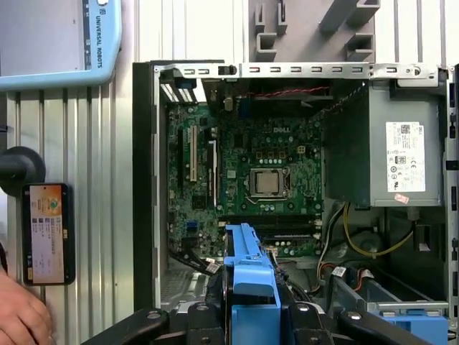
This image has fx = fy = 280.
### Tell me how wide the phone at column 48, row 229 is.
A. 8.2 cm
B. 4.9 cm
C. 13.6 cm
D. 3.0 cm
A.

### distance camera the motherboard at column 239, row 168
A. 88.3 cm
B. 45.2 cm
B.

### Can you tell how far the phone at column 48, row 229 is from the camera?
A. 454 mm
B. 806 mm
A.

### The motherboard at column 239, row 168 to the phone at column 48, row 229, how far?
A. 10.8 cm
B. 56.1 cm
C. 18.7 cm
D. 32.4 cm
D.

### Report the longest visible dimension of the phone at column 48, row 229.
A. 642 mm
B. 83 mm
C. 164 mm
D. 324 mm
C.

